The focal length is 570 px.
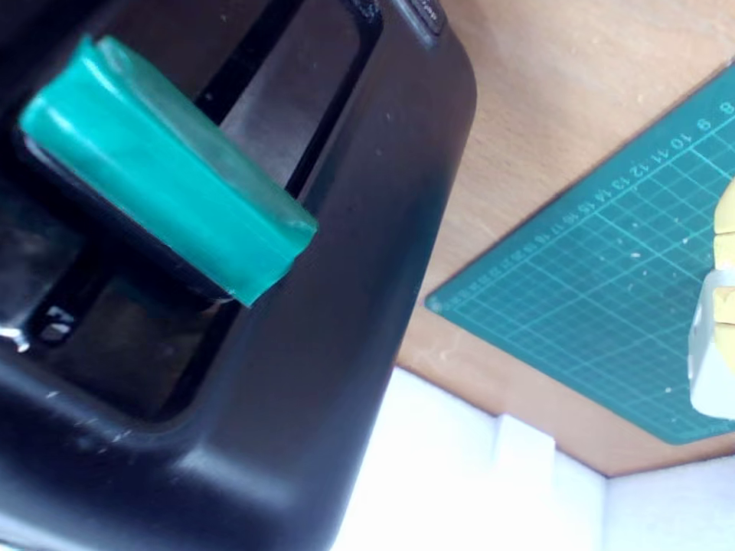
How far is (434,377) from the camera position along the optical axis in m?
0.625

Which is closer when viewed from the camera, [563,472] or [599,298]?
[599,298]

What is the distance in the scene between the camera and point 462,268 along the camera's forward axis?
466 millimetres

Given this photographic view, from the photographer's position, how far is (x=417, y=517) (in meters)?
0.554

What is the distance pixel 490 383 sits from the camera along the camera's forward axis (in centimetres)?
59.8

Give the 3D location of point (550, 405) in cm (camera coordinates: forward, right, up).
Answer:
(60.0, 19.7, -14.0)

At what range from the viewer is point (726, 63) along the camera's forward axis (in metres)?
0.272

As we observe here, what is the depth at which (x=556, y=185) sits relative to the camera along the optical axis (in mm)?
368

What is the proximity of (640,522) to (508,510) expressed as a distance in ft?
0.494

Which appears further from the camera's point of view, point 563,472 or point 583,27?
point 563,472

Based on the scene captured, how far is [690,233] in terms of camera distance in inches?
14.11

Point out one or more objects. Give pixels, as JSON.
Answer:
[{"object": "knob", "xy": [164, 173]}]

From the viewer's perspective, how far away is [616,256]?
1.299 ft

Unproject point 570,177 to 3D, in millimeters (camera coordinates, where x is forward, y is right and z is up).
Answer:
(359, 129, 63)

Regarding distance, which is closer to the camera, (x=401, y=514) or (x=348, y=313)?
(x=348, y=313)

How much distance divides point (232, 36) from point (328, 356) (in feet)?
0.328

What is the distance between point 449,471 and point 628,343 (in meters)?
0.233

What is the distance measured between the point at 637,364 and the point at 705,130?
25.1cm
